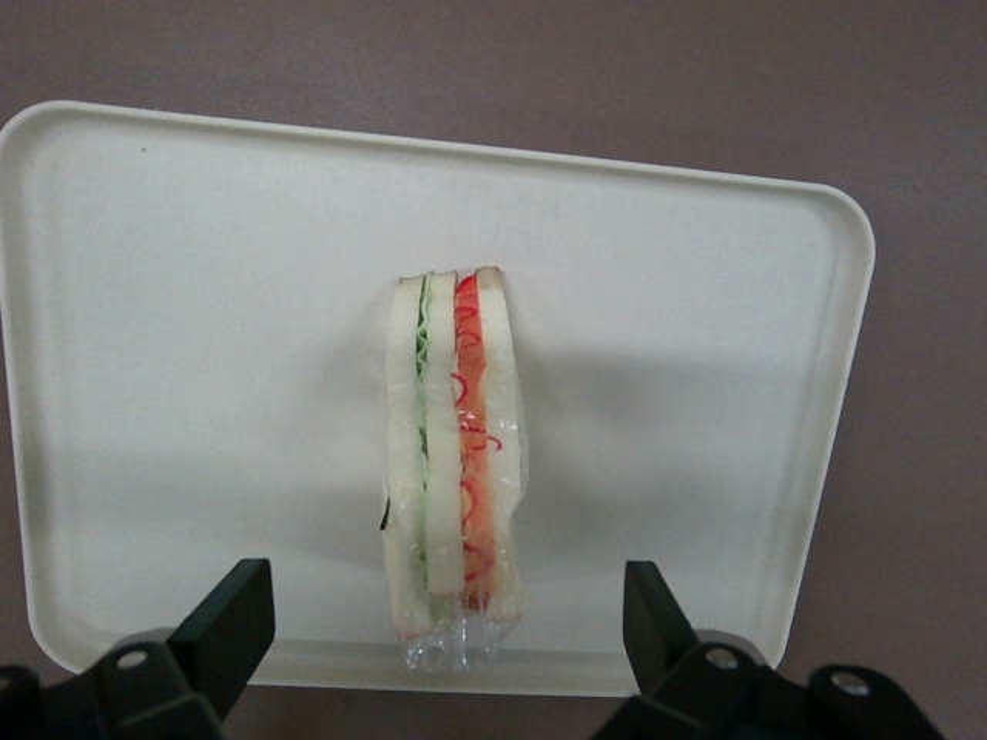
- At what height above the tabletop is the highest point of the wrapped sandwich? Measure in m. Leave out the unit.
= 0.103
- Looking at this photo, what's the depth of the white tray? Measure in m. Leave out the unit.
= 0.267
